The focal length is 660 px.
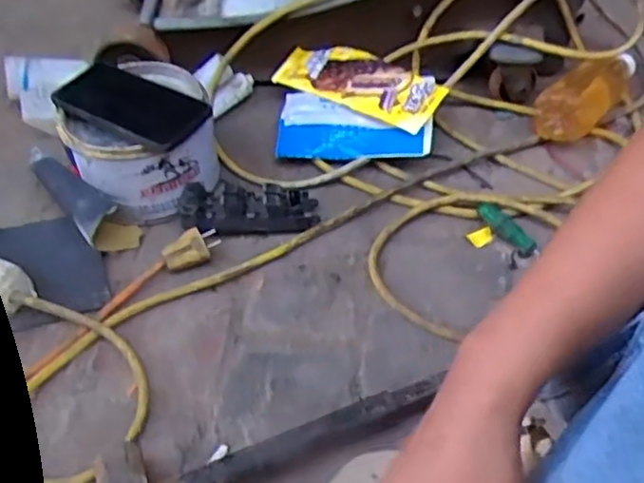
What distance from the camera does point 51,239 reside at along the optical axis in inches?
26.44

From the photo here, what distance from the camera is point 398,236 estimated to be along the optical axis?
676 mm

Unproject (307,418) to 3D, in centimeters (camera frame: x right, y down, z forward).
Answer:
(-1.2, 14.7, 54.8)

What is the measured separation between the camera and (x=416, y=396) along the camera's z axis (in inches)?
20.97

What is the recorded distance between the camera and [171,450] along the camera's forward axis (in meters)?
0.531

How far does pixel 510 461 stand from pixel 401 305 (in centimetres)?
29.7

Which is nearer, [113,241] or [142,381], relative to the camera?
[142,381]

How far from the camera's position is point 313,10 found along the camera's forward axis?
782 mm

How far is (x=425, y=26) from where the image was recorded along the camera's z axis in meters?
0.771

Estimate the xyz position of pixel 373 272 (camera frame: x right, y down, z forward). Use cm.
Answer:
(5.0, 3.0, 63.8)

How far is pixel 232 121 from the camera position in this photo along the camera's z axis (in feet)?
2.641

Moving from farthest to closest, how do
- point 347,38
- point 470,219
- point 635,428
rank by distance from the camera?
1. point 347,38
2. point 470,219
3. point 635,428

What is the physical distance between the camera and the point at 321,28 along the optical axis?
795mm

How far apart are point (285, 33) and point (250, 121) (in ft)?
0.367

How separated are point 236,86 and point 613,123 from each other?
17.85 inches

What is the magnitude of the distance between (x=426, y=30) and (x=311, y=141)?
19.0cm

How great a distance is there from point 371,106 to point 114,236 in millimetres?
318

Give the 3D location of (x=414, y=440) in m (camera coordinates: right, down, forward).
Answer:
(0.048, 0.104, 0.346)

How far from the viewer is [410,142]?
0.722 m

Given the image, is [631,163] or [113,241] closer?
[631,163]

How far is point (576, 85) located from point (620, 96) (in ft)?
0.233

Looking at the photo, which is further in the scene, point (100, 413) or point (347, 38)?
point (347, 38)

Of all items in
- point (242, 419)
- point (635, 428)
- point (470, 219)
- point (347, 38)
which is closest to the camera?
point (635, 428)
